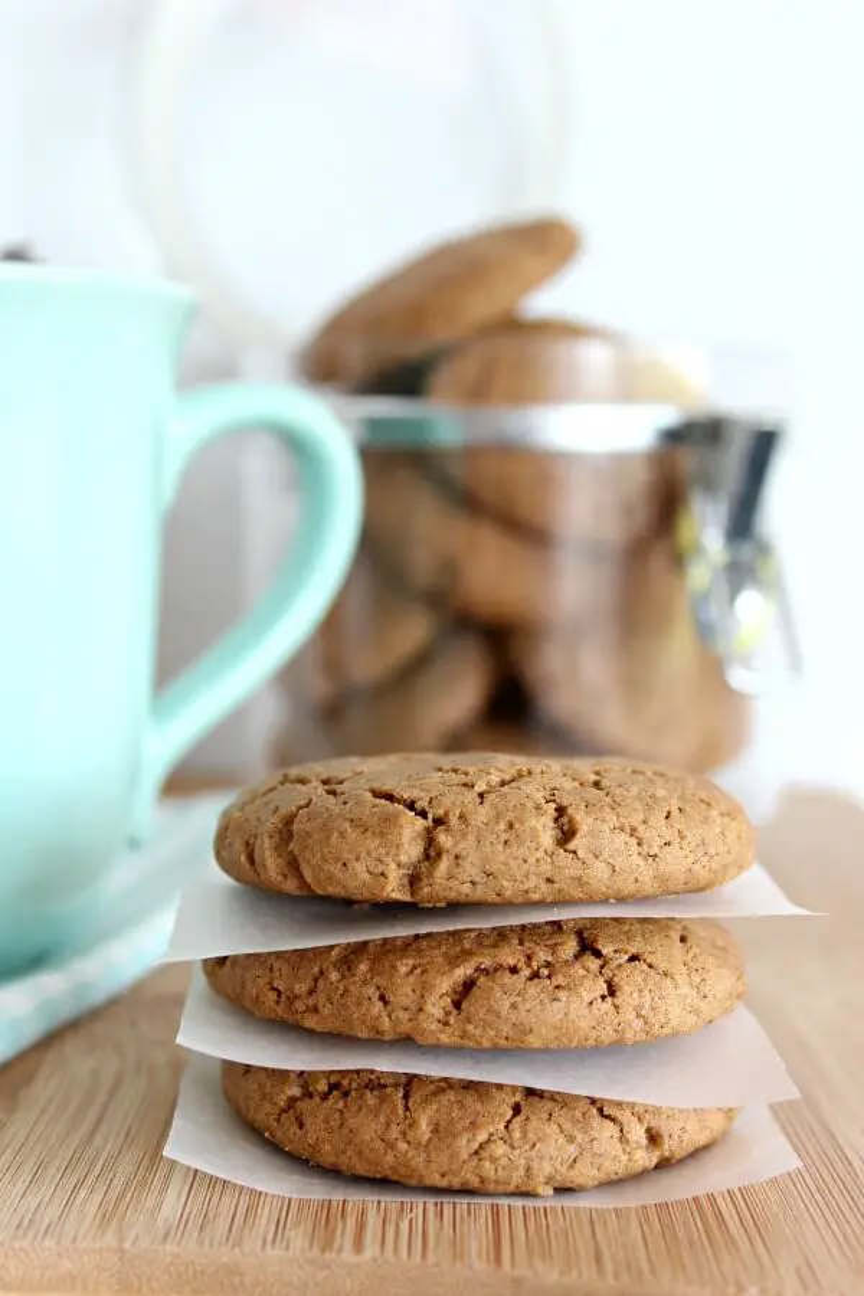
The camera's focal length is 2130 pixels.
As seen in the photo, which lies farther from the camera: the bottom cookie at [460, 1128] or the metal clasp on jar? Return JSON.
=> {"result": "metal clasp on jar"}
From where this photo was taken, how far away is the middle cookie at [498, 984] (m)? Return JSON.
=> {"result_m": 0.292}
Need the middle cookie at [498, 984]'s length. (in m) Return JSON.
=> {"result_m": 0.074}
